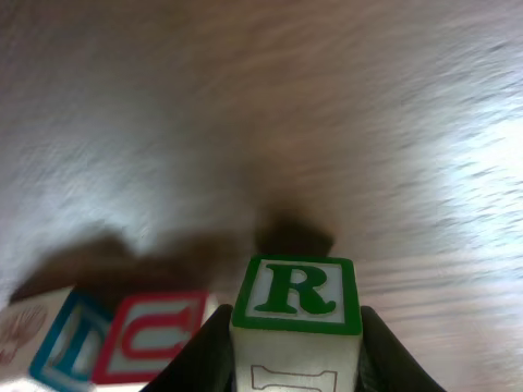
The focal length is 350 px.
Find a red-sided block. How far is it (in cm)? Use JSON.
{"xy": [159, 317], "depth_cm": 10.5}
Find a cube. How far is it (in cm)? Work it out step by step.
Pixel: (298, 316)
Opposite edges: (231, 323), (361, 323)
Size in pixels = 361 - 231 = 130 px
Physical size ≈ 2.8 cm
Distance from the camera = focal length × physical size / size in pixels = 350 × 2.8 / 130 = 7.5 cm
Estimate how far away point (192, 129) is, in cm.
8.1
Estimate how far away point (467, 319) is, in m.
0.13
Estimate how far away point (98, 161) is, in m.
0.09
